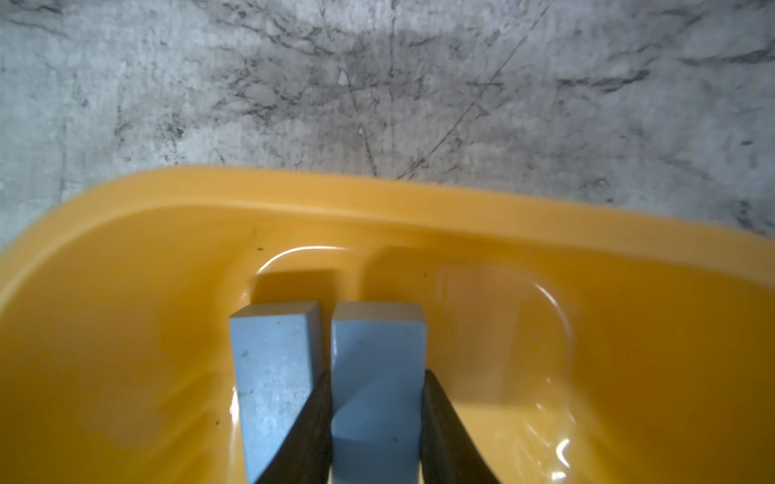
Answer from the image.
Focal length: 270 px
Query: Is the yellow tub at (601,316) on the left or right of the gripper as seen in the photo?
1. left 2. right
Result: 2.
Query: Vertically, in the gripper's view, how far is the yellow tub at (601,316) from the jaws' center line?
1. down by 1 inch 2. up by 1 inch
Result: 2.
